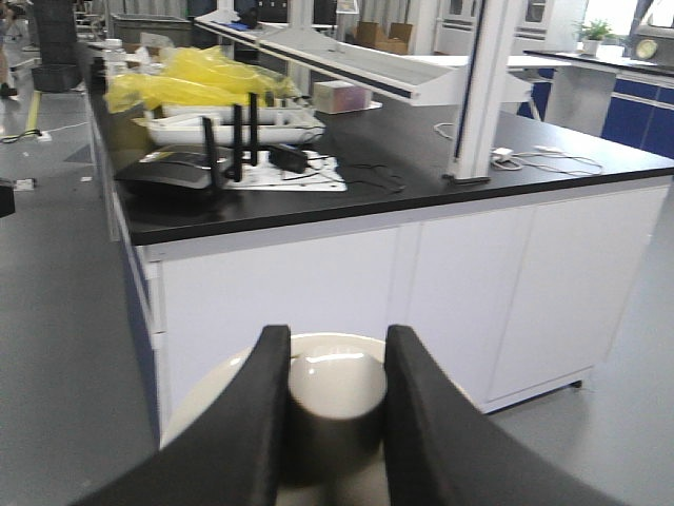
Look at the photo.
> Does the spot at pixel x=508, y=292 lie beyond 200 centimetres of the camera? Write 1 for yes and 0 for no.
0
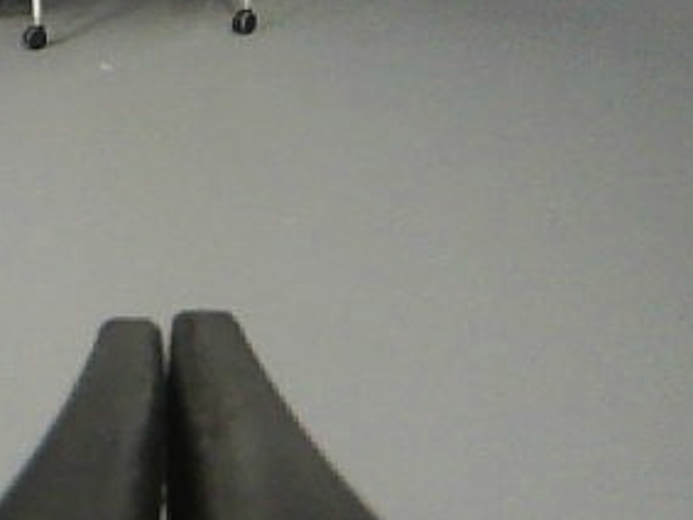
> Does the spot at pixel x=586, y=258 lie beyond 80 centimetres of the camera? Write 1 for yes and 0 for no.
1
